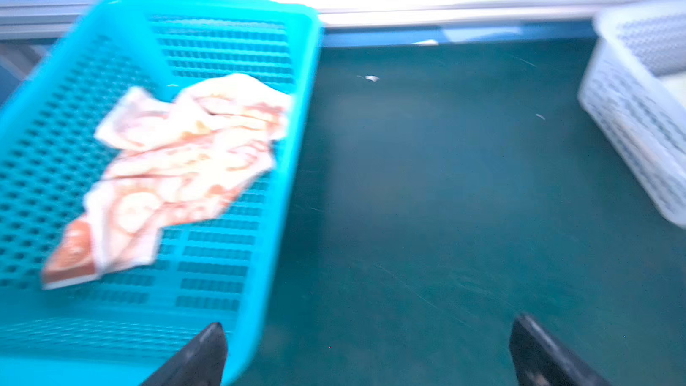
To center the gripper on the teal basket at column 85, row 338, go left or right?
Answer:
Left.
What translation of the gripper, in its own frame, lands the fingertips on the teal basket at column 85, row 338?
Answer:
8.7in to the left, then 5.0in down, then 3.3in forward.
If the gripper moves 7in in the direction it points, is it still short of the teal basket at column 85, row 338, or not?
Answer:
No.
